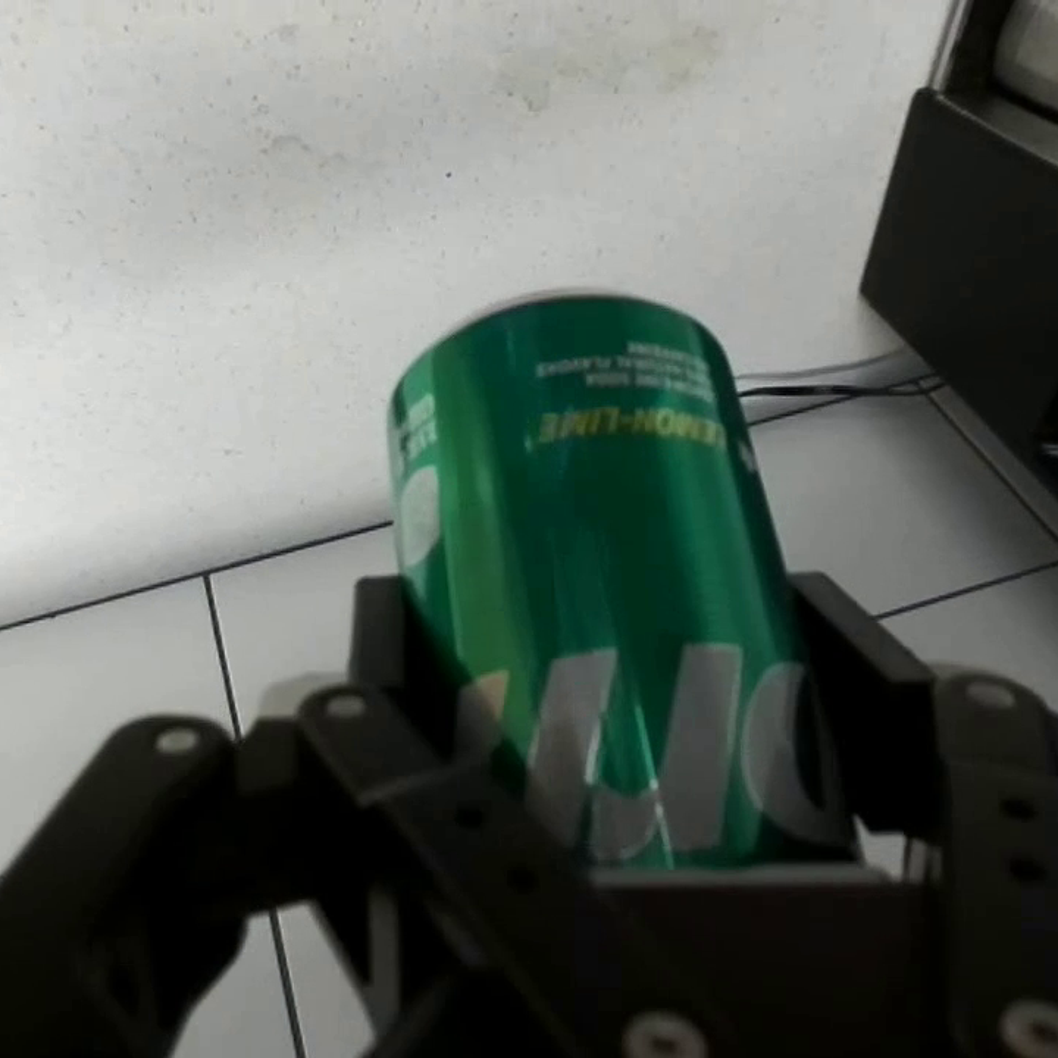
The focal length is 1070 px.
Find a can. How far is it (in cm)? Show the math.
Location: (592, 470)
Edge pixels: (435, 641), (778, 547)
Span in pixels = sqrt((778 - 435)^2 + (641 - 547)^2) = 356 px
True span: about 4.8 cm
Depth = focal length * true span / span in pixels = 1070 * 4.8 / 356 = 14.4 cm
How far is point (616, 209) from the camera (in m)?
0.690
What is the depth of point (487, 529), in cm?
14.2
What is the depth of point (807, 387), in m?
0.865
